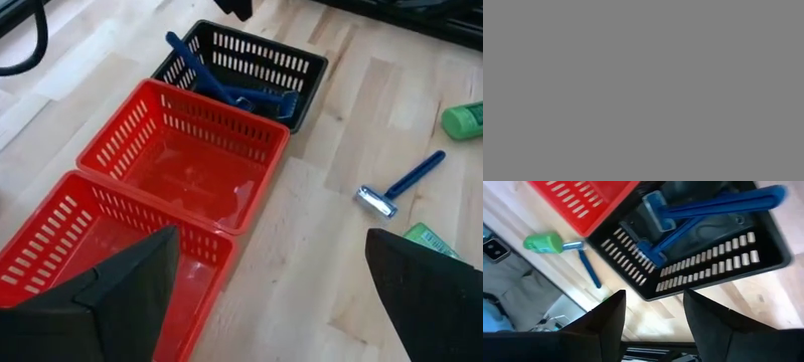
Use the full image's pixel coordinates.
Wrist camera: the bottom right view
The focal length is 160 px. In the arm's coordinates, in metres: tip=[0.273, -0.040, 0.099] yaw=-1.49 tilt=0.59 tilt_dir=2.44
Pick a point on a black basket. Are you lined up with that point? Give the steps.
Black basket: pixel (709, 256)
Going straight down, the gripper lands at: (693, 227)
Gap right in the picture ≈ 0.025 m
Gap up in the picture ≈ -0.018 m
Picture right, in the arm's axes = (cos(yaw), sin(yaw)) = (cos(-1.49), sin(-1.49)) = (0.081, -0.997)
Picture up, in the arm's axes = (-sin(yaw), cos(yaw)) = (0.997, 0.081)
Move = gap right × picture right + gap up × picture up = 0.025 × (0.081, -0.997) + (-0.018) × (0.997, 0.081) = (-0.016, -0.026) m
New position = tip + move = (0.273, -0.040) + (-0.016, -0.026) = (0.257, -0.066) m
Length of the move = √((-0.016)² + (-0.026)²) = 0.031 m
Lined up (within 0.02 m)? 0.031 ≥ 0.02, so no
